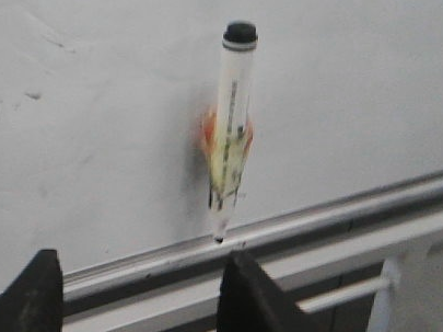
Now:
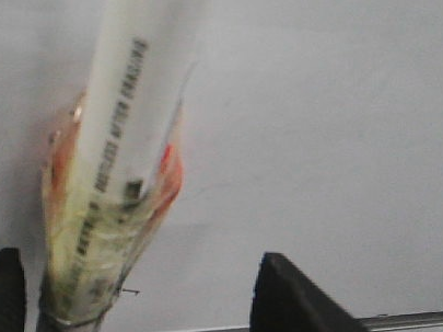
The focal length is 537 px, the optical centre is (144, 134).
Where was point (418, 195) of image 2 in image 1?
[365, 113]
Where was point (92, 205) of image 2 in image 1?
[227, 139]
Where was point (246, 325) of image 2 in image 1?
[304, 206]
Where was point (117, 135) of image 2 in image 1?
[231, 112]
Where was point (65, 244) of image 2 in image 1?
[218, 160]
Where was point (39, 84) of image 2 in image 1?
[192, 104]
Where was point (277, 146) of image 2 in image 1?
[290, 105]
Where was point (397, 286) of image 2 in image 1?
[378, 166]
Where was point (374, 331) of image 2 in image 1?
[377, 197]
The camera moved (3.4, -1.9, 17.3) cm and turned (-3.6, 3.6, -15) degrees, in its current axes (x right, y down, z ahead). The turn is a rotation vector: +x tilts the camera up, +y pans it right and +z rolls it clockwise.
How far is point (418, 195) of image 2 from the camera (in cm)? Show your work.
Match in image 1: (365, 113)
Lens distortion: small
Corrected for the turn = (365, 113) rotated by (3.6, -3.6, 15) degrees = (329, 133)
Shift in x = 329 − 418 = -89 px
Pixels from centre = 329 − 144 = 185 px
Depth = (focal length × move right − pixels from centre × move ahead) / shift = (537 × 3.4 − 185 × 17.3) / (-89) = (1825.8 − 3200.5) / (-89) = -1374.7 / (-89) = 15.4 cm
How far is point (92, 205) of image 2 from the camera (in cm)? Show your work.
Match in image 1: (227, 139)
Lens distortion: small
Corrected for the turn = (227, 139) rotated by (3.6, -3.6, 15) degrees = (193, 122)
Shift in x = 193 − 92 = 101 px
Pixels from centre = 193 − 144 = 49 px
Depth = (focal length × move right − pixels from centre × move ahead) / shift = (537 × 3.4 − 49 × 17.3) / 101 = (1825.8 − 847.7) / 101 = 978.1 / 101 = 9.7 cm
